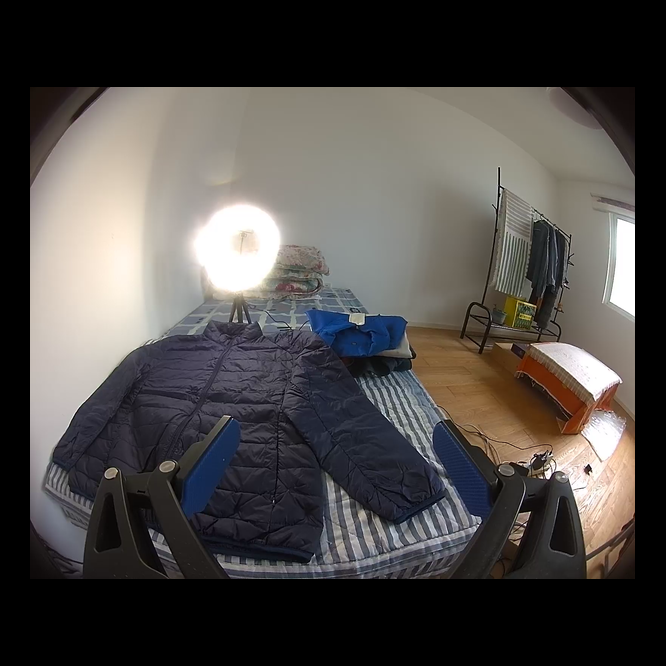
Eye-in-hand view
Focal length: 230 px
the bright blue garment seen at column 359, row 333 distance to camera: 29.3 in.
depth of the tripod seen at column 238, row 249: 31.1 in.
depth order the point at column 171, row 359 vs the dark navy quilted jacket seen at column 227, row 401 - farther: The point at column 171, row 359.
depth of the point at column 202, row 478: 2.9 in.
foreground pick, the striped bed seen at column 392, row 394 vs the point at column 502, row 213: The striped bed seen at column 392, row 394.
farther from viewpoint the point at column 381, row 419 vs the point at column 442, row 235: The point at column 442, row 235.
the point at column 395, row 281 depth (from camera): 80.6 in.
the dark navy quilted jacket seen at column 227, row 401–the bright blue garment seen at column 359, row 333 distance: 17.5 in.
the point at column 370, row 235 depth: 72.2 in.
